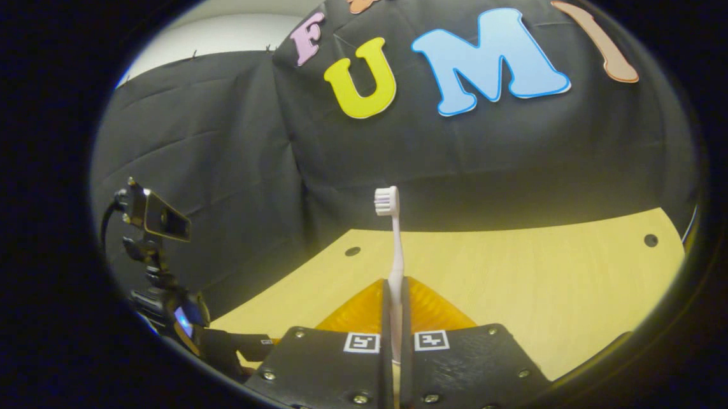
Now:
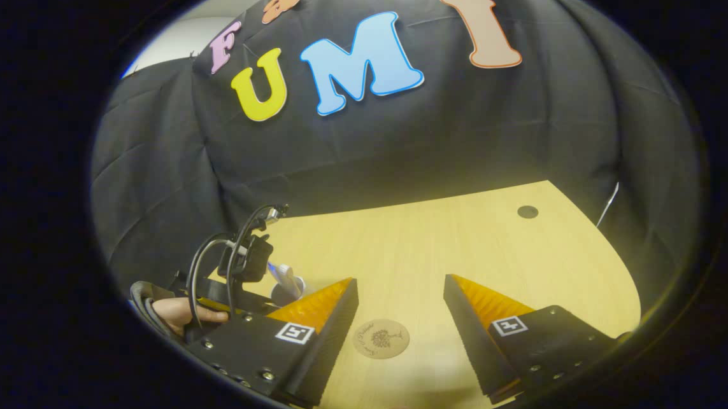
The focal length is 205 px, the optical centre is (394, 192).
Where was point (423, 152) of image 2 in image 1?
[564, 170]
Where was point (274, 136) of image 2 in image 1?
[378, 136]
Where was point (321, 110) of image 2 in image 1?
[444, 110]
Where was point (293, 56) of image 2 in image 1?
[401, 48]
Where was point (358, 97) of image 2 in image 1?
[494, 97]
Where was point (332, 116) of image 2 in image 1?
[458, 117]
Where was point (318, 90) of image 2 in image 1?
[439, 86]
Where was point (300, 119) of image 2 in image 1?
[413, 119]
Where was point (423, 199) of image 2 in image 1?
[553, 225]
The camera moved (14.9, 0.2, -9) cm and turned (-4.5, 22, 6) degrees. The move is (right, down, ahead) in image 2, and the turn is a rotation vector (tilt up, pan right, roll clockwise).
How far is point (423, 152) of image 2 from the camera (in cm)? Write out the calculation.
Same point in image 1: (564, 170)
Lens distortion: too large to triangulate
Depth by eye ≈ 56.3 cm
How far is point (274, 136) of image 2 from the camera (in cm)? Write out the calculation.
Same point in image 1: (378, 136)
Lens distortion: too large to triangulate
Depth by eye ≈ 66.9 cm
